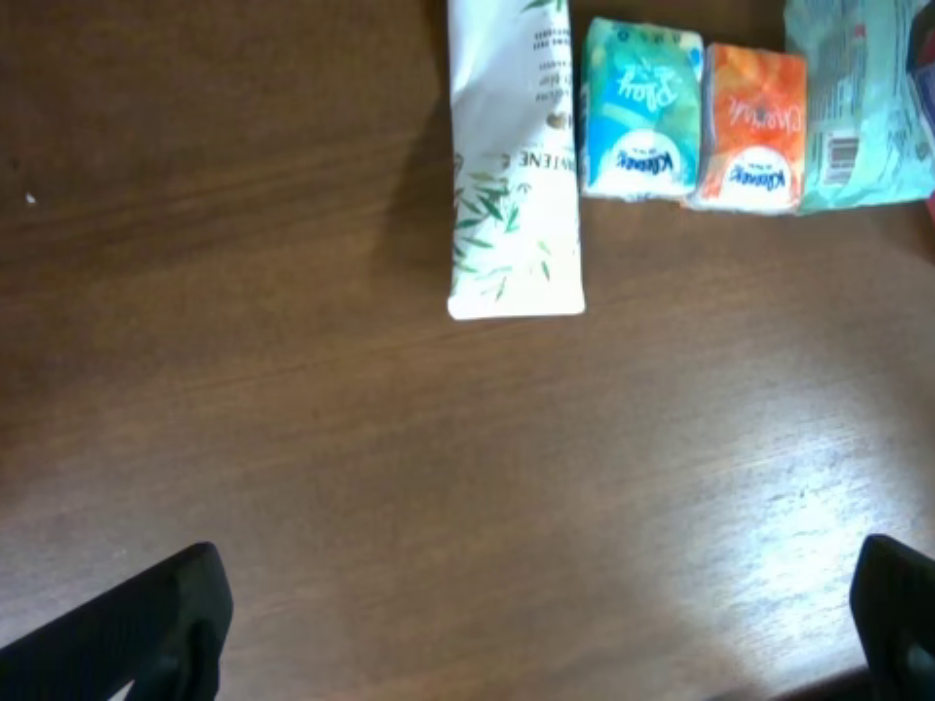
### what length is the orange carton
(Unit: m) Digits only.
0.075

